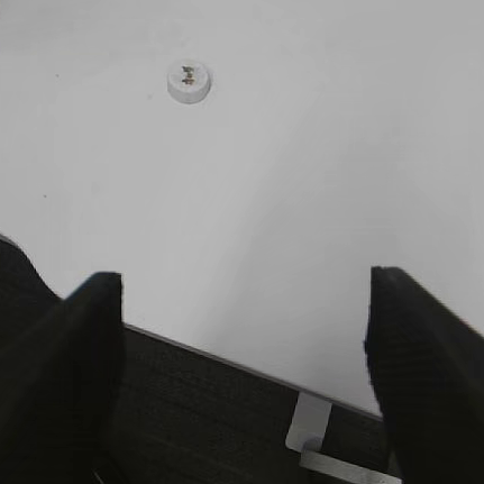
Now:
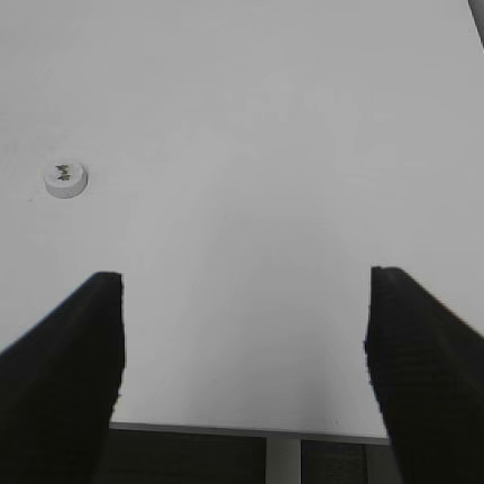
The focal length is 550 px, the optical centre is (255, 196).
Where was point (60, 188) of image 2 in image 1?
[181, 91]
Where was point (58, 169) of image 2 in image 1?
[184, 70]
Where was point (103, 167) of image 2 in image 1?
[228, 78]
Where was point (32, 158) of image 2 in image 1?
[159, 52]
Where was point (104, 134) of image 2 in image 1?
[237, 40]
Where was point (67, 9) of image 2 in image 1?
out of view
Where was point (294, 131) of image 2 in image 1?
[442, 82]
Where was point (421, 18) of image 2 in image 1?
out of view
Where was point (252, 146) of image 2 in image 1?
[390, 89]
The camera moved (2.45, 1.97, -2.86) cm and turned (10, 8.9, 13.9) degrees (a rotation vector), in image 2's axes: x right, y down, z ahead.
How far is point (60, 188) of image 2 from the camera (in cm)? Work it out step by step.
In image 1: (181, 91)
Lens distortion: small
Without the rotation = (181, 91) rotated by (-10, -8.9, -13.9) degrees = (82, 217)
Parallax in y = 217 - 188 = 29 px
Pixels from centre = 217 - 196 = 21 px
Depth = (focal length · move down - pixels from centre · move ahead) / parallax = (550 · 1.97 - 21 · (-2.86)) / 29 = (1083.5 - (-60.06)) / 29 = 1143.56 / 29 = 39.4 cm
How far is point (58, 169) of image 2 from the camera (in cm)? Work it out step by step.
In image 1: (184, 70)
Lens distortion: small
Without the rotation = (184, 70) rotated by (-10, -8.9, -13.9) degrees = (80, 196)
Parallax in y = 196 - 169 = 27 px
Pixels from centre = 196 - 196 = 0 px
Depth = (focal length · move down - pixels from centre · move ahead) / parallax = (550 · 1.97 - 0 · (-2.86)) / 27 = (1083.5 - 0) / 27 = 1083.5 / 27 = 40.1 cm
